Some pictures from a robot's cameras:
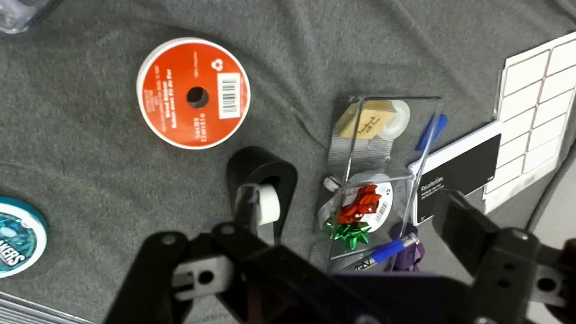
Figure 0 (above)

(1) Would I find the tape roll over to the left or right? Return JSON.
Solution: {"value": "left"}
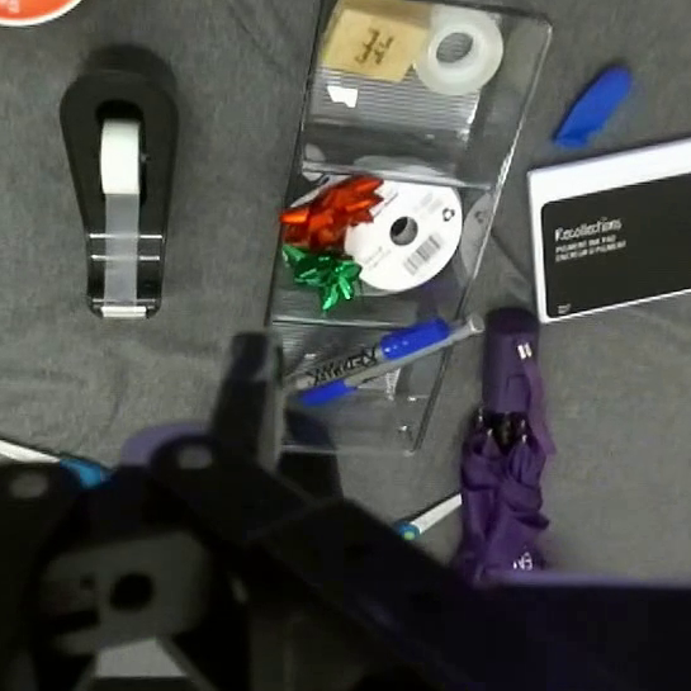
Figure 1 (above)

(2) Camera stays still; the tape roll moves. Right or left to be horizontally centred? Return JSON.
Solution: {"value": "left"}
